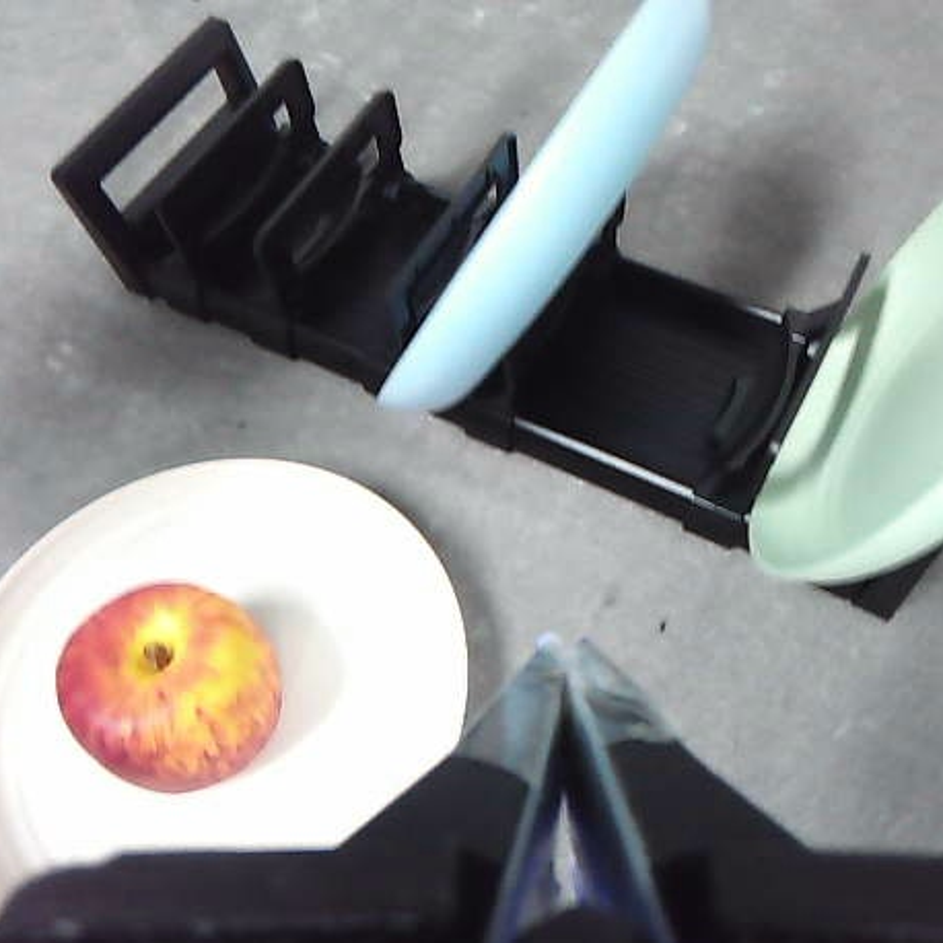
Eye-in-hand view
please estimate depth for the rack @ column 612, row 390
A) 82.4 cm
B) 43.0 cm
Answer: B
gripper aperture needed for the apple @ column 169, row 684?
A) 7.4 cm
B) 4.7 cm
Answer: A
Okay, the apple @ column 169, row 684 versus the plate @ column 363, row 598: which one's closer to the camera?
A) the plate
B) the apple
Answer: B
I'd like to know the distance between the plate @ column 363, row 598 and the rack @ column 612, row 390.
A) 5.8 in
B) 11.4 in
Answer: A
